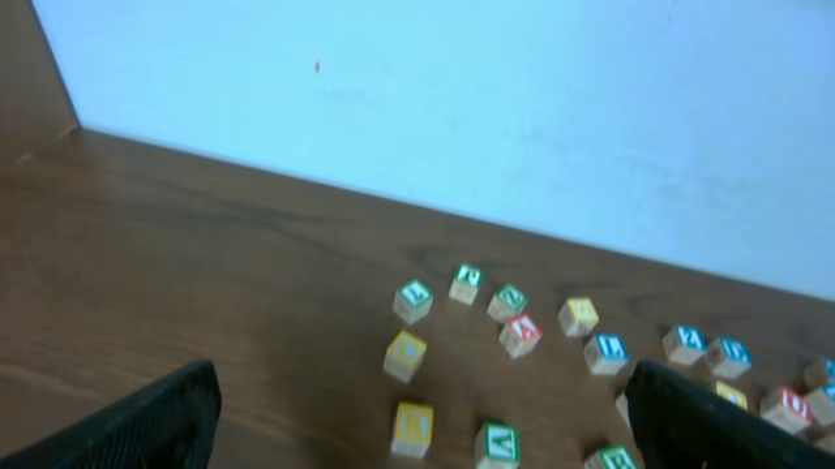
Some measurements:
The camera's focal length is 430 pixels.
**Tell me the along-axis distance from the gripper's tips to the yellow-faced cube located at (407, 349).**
approx. 24.5cm

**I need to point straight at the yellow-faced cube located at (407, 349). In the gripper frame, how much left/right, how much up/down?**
1.2cm left; 20.5cm down

